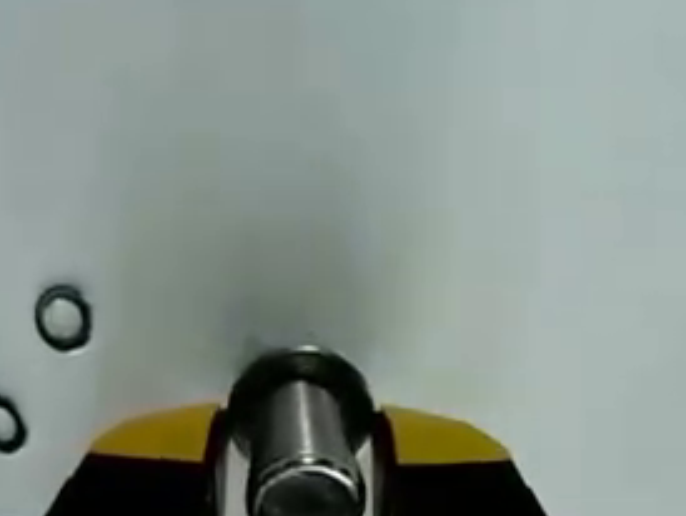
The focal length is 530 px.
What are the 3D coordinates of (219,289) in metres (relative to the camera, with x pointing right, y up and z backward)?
(-0.033, -0.009, -0.138)

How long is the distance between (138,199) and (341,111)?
2.40 inches

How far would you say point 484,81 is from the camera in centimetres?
14.7

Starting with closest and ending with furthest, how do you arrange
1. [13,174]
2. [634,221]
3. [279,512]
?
[279,512] < [13,174] < [634,221]

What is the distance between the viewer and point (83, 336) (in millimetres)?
134

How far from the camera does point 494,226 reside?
0.482 feet

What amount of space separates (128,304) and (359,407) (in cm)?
6.7

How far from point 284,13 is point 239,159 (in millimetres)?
45

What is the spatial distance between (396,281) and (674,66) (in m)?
0.128

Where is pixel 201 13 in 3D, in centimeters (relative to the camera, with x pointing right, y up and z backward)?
(-4.0, 7.0, -13.8)

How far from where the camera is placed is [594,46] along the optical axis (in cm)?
15.2

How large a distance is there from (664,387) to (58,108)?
21.2 centimetres

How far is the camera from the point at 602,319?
0.151 meters

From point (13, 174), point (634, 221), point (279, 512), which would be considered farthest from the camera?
point (634, 221)

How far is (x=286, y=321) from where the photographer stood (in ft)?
0.461

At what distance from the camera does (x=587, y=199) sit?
0.150 m

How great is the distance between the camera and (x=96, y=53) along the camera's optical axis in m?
0.135

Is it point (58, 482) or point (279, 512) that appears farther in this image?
point (58, 482)

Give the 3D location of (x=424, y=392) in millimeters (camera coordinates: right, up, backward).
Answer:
(23, -38, -144)

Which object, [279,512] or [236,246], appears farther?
[236,246]

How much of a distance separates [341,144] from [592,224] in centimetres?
8.0

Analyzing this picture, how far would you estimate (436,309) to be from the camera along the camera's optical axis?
0.145 meters

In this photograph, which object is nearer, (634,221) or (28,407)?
(28,407)
